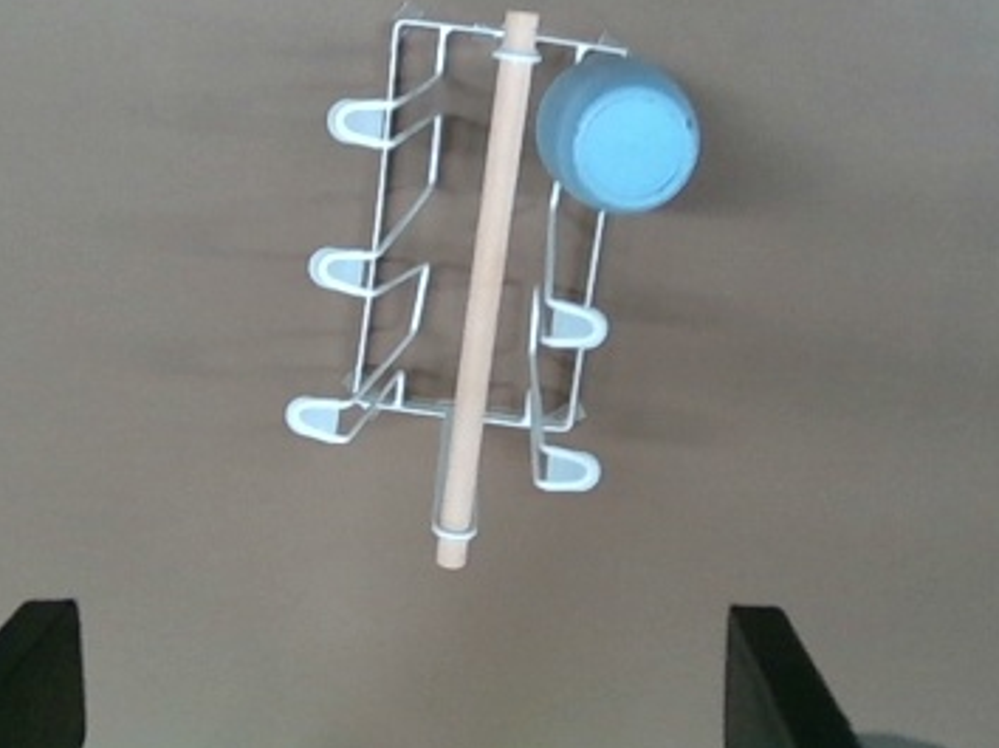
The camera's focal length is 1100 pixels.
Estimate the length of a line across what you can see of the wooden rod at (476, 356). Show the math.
Physical size ~ 25.1 cm
Endpoints: (449, 568), (522, 11)
Size in the image = sqrt((522 - 449)**2 + (568 - 11)**2) = 562 px
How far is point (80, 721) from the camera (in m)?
0.153
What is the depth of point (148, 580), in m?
0.700
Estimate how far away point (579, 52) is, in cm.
60.9
